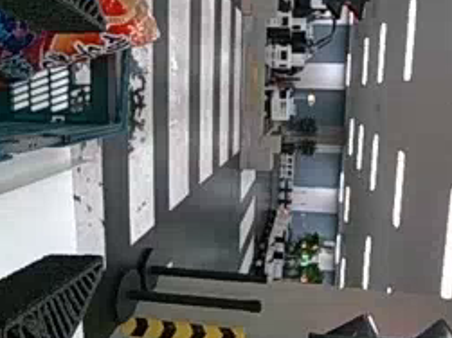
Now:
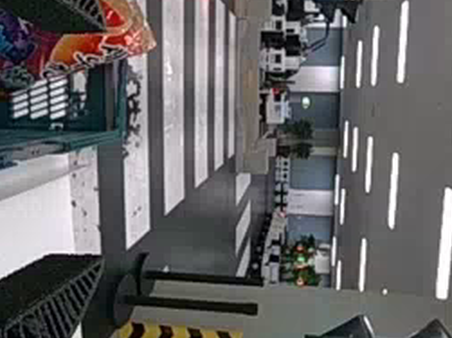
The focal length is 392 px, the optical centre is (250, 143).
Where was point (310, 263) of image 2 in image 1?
[314, 260]
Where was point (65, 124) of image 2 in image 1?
[67, 117]
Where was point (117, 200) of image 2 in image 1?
[122, 195]
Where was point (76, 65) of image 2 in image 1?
[77, 55]
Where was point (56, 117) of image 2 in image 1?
[57, 110]
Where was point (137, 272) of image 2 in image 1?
[142, 267]
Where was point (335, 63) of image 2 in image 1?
[342, 61]
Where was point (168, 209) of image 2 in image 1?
[172, 204]
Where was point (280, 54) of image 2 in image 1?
[285, 51]
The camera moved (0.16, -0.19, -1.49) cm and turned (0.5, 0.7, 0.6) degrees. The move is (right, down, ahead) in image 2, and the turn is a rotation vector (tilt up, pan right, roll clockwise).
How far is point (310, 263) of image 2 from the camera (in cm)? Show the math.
In image 1: (314, 260)
Lens distortion: small
Without the rotation = (314, 260) rotated by (-0.5, -0.7, -0.6) degrees = (310, 263)
Shift in x = 310 - 310 = 0 px, too small to triangulate
Depth ≈ 1053.1 cm
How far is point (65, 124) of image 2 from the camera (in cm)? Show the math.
In image 1: (67, 117)
Lens distortion: small
Without the rotation = (67, 117) rotated by (-0.5, -0.7, -0.6) degrees = (61, 122)
Shift in x = 61 - 65 = -4 px, too small to triangulate
Depth ≈ 47.7 cm
